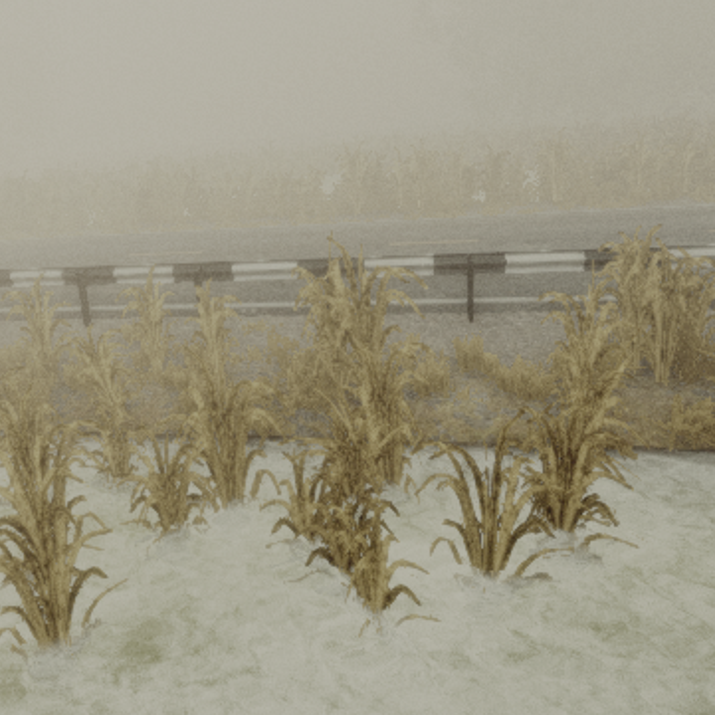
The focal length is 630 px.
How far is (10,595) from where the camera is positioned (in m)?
5.53

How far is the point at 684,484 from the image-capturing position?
644cm

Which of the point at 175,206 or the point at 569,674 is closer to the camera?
the point at 569,674

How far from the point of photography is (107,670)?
487 cm

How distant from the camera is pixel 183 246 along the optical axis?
1434cm

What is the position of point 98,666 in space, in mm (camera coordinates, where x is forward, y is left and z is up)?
(4894, 1993, -2311)

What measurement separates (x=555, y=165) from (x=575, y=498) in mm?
15123

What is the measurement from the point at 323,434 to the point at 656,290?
3.71 m

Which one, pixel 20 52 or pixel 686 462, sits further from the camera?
pixel 20 52

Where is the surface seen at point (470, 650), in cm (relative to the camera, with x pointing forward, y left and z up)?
(515, -76, -209)

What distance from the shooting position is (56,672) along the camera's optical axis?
4486 mm

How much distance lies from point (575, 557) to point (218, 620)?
9.35 feet

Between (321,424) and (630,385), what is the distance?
3315 mm

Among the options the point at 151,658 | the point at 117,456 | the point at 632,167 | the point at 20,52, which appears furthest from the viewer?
the point at 20,52

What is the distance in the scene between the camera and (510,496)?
482 centimetres

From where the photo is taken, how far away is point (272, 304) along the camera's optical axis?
1013cm

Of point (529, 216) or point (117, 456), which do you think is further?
point (529, 216)

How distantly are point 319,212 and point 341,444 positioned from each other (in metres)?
13.7

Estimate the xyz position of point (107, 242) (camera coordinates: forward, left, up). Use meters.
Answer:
(15.56, 6.55, 3.01)

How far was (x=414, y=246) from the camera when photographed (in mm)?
12950

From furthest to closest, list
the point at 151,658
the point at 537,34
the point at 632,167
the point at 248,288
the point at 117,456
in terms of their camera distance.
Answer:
the point at 537,34 > the point at 632,167 > the point at 248,288 > the point at 117,456 > the point at 151,658

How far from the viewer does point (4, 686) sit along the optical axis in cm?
470
